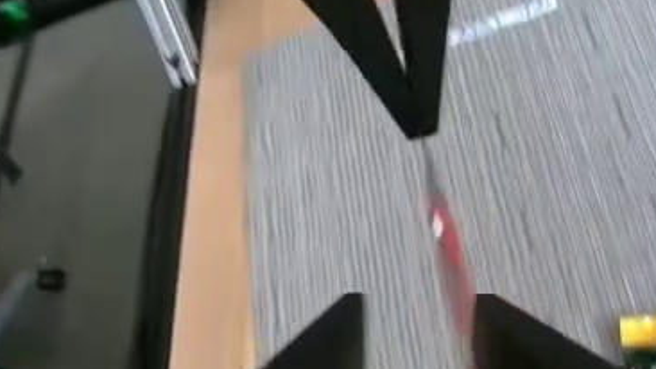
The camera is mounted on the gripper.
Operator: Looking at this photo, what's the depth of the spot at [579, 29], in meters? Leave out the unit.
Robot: 0.297
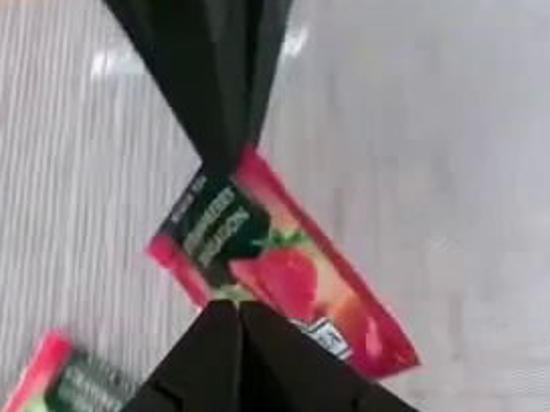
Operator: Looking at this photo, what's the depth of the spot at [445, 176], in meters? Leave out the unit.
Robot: 0.257
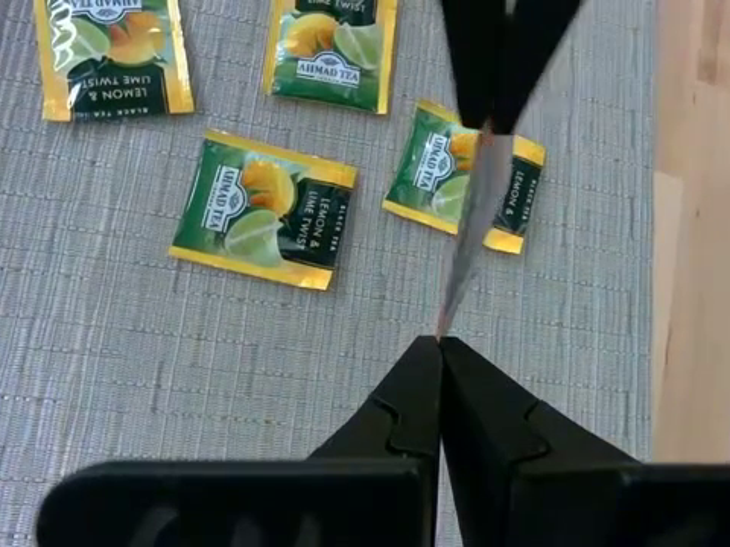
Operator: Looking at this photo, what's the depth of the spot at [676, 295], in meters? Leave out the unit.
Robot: 0.270
